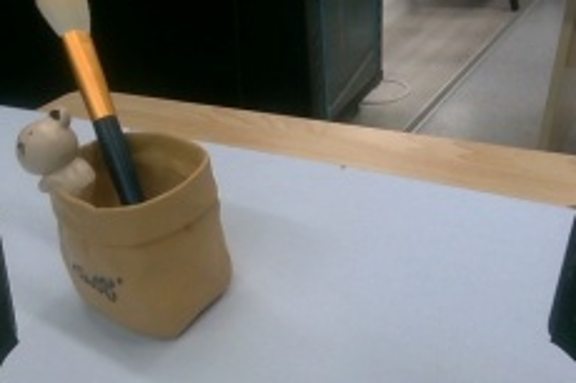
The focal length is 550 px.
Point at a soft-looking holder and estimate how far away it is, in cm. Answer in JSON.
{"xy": [144, 251], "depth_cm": 23.4}
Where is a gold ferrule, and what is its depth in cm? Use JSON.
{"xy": [78, 43], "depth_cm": 26.6}
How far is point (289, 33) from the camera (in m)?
1.536
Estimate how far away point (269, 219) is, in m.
0.337
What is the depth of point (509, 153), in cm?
39.6
